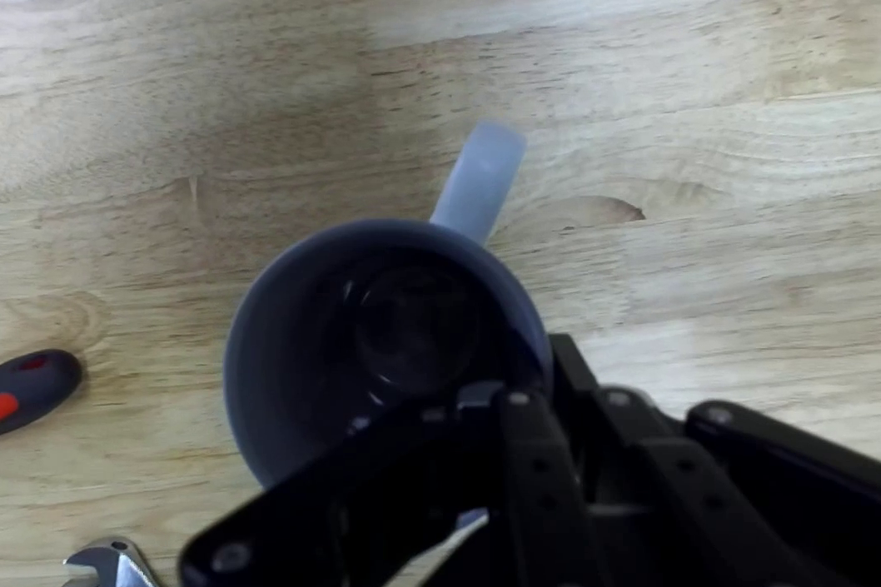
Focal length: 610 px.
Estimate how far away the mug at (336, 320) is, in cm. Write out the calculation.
Actual span ≈ 7.5 cm
Endpoints: (224, 358), (503, 265)
Span in pixels = √((503 − 224)² + (358 − 265)²) = 294 px
Depth = focal length × actual span ÷ span in pixels = 610 × 7.5 ÷ 294 = 15.6 cm
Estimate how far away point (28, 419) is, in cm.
29.7
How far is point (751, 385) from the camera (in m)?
0.299
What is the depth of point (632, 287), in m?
0.301
